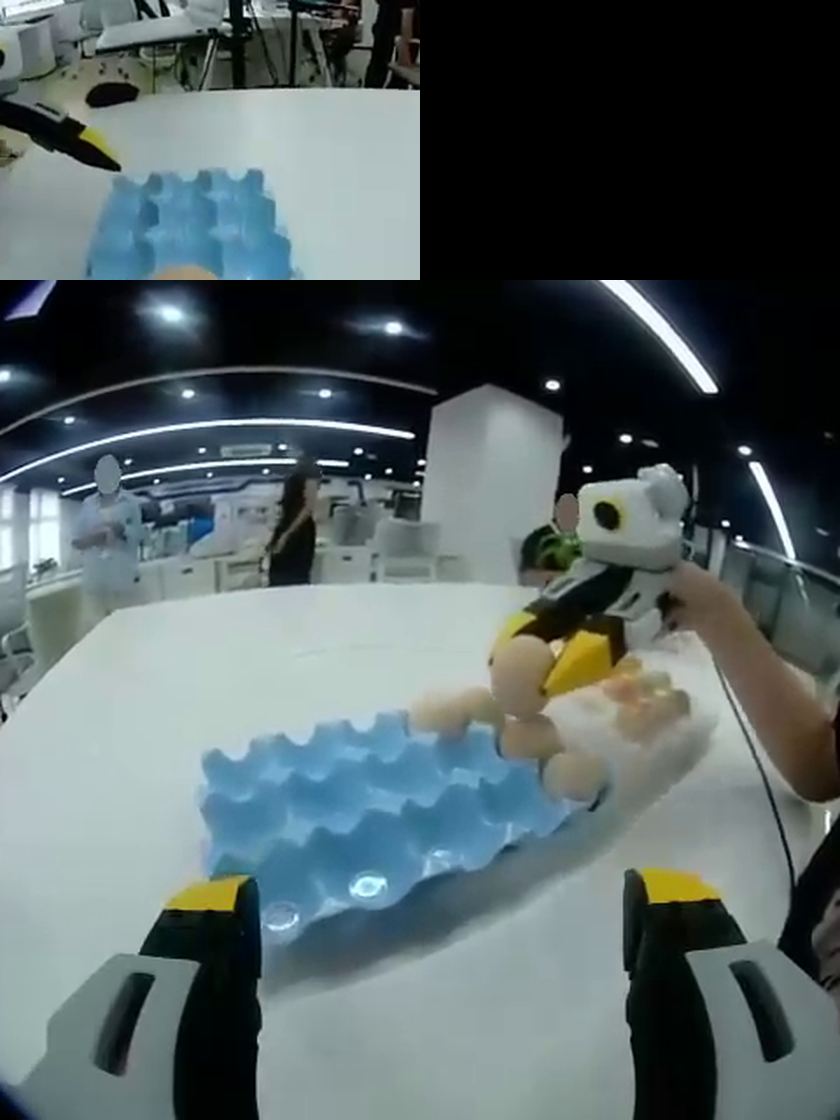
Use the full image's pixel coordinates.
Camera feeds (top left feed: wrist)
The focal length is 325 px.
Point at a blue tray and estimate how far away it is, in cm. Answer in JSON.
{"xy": [186, 216], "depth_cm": 25.9}
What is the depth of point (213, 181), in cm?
29.5
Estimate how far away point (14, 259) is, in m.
0.254
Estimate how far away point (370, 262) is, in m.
0.225
